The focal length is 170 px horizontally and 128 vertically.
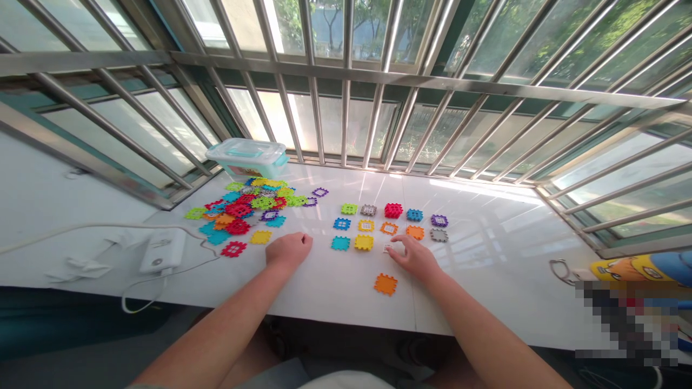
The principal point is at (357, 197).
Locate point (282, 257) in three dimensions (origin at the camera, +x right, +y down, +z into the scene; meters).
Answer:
(-0.180, 0.191, 0.403)

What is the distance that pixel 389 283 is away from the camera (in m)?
0.426

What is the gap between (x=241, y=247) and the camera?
47.5 cm

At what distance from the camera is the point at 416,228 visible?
0.546m

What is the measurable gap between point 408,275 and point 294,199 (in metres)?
0.479

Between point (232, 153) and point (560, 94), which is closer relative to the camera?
point (560, 94)

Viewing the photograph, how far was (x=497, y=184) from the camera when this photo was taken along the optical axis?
2.652 ft

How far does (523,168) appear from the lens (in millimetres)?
766

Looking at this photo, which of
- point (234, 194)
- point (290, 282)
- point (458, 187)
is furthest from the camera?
point (458, 187)

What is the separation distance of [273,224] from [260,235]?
52 mm

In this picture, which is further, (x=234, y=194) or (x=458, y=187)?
(x=458, y=187)

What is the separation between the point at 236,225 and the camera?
0.507 metres

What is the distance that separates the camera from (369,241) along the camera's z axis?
0.484 m

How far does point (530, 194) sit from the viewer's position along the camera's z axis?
781 mm

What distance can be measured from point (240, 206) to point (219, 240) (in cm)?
14.3

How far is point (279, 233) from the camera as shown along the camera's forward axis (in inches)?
20.19

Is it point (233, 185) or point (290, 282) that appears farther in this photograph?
point (233, 185)

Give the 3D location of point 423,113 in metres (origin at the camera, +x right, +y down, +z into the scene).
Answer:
(0.234, -0.384, 0.583)

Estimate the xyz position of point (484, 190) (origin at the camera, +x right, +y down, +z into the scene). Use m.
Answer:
(0.629, -0.041, 0.822)

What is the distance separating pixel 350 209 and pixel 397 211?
0.162 metres

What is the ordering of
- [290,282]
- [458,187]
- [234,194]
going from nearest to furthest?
1. [290,282]
2. [234,194]
3. [458,187]

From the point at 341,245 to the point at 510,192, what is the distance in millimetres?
888

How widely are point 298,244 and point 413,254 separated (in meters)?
0.299
